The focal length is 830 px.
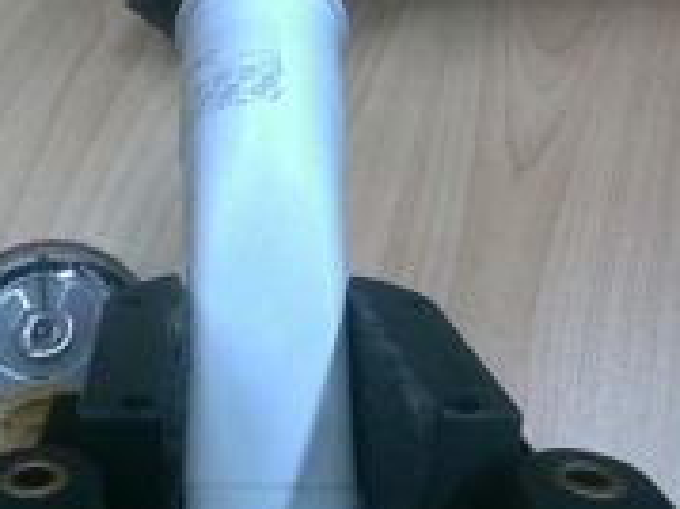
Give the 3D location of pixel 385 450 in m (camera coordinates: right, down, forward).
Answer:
(0.005, 0.021, 0.088)

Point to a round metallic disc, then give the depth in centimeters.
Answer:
(32, 328), 17.1 centimeters

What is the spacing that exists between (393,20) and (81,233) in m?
0.117

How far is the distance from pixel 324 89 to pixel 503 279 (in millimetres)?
92

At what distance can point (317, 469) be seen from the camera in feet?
0.308

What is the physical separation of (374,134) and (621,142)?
0.217 ft

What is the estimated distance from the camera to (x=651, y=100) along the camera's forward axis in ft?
0.829

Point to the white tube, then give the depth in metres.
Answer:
(260, 248), 0.109 metres

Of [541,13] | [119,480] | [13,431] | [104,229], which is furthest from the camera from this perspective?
[541,13]

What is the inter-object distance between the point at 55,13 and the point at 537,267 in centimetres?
15.9

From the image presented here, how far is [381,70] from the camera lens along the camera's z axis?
24.9cm

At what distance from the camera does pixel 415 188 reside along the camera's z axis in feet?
0.740

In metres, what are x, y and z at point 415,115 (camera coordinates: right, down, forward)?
(0.020, -0.038, 0.240)

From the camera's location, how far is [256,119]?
4.90 inches

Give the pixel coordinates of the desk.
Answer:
(670, 248)

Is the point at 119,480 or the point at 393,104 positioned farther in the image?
the point at 393,104

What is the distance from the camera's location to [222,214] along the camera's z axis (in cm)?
11.4

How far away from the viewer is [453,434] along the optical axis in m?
0.077

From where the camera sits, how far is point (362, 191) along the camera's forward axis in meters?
0.222
